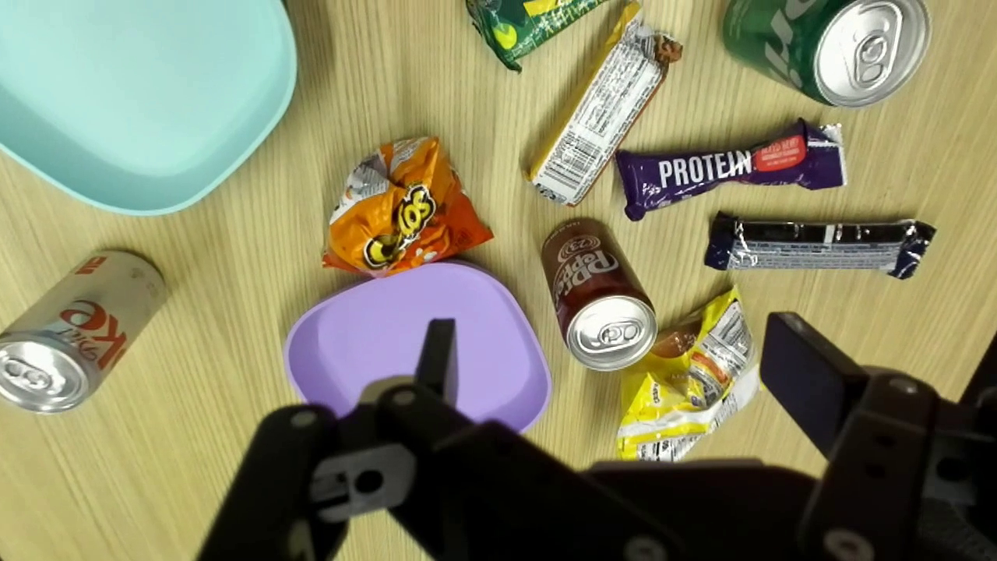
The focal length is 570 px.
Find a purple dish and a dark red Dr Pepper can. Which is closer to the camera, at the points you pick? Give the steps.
Purple dish: pixel (382, 323), depth ~ 44.5 cm
Dark red Dr Pepper can: pixel (594, 285), depth ~ 33.3 cm
Comparison: 33.3 < 44.5
Closer: dark red Dr Pepper can
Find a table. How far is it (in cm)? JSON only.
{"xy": [234, 257], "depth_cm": 41.2}
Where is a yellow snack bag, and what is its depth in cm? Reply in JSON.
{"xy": [693, 381], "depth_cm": 43.6}
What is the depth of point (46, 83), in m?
0.341
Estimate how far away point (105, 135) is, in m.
0.358
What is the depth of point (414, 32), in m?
0.341
